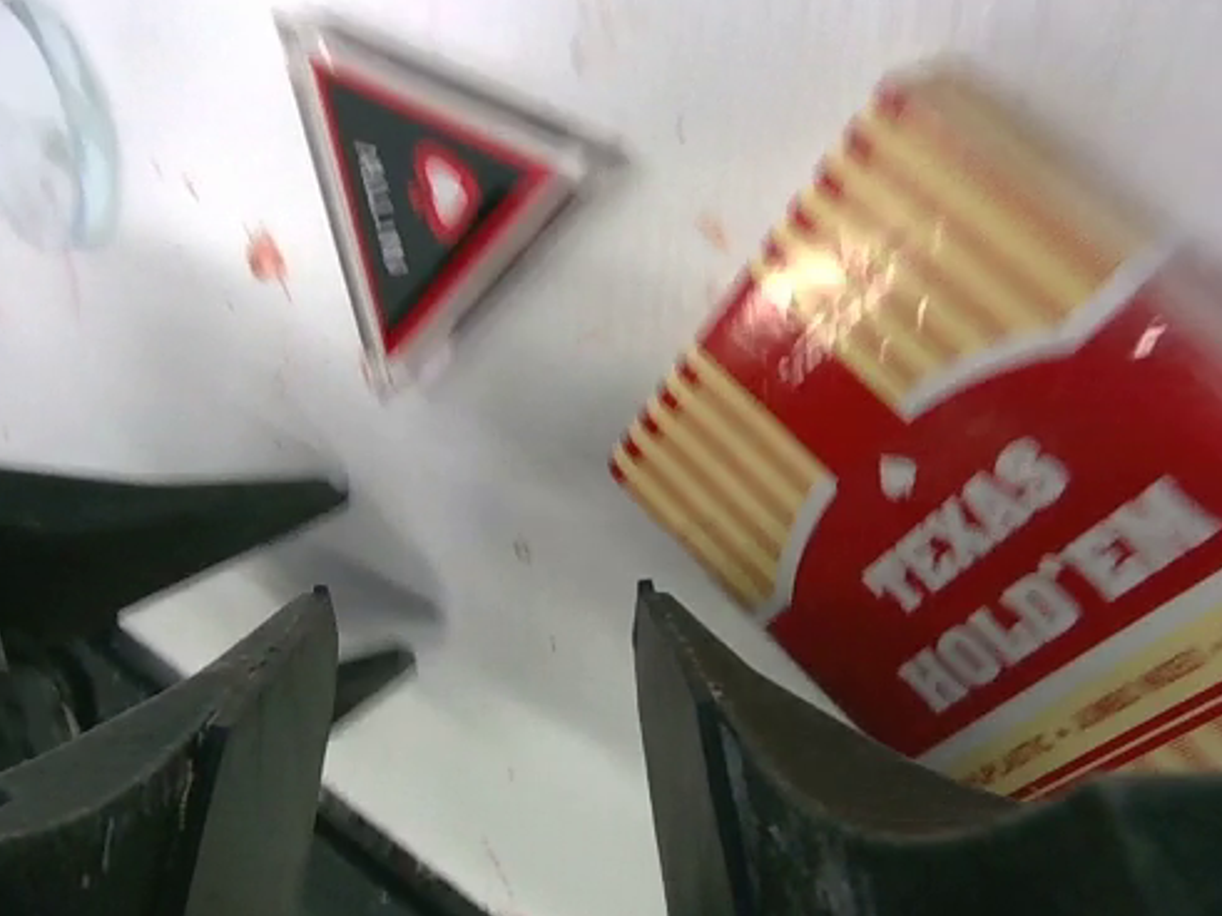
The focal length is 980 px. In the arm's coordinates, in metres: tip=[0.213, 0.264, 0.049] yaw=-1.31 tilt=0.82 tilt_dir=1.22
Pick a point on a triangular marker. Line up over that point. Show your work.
Triangular marker: pixel (449, 172)
Going straight down, the gripper lands at: (624, 532)
Error right in the picture ≈ -0.032 m
Error up in the picture ≈ 0.060 m
Picture right, in the arm's axes = (cos(yaw), sin(yaw)) = (cos(-1.31), sin(-1.31)) = (0.258, -0.966)
Picture up, in the arm's axes = (-sin(yaw), cos(yaw)) = (0.966, 0.258)
Move = error right × picture right + error up × picture up = -0.032 × (0.258, -0.966) + 0.060 × (0.966, 0.258) = (0.050, 0.046) m
Goal = tip + move = (0.213, 0.264) + (0.050, 0.046) = (0.263, 0.310) m
Distance to move = √(0.050² + 0.046²) = 0.068 m
Already lined up (within 0.02 m)? 0.068 ≥ 0.02, so no
